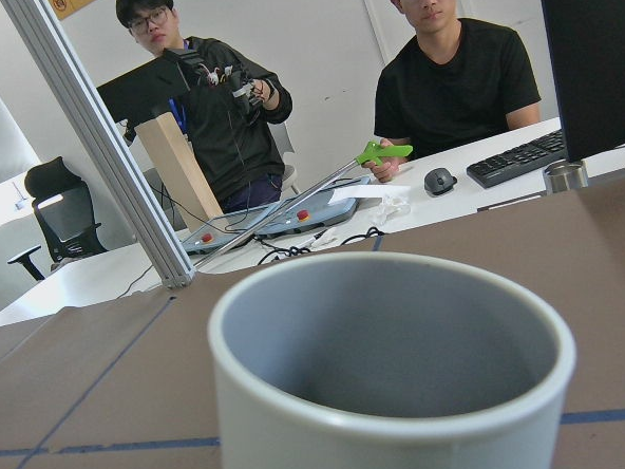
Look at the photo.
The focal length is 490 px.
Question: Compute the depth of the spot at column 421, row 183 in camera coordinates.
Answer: It's roughly 1.2 metres from the lens.

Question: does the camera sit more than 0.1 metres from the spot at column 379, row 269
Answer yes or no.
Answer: Yes

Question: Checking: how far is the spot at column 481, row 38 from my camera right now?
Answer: Around 1.4 metres.

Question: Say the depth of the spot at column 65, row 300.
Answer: The spot at column 65, row 300 sits about 1.6 metres away.

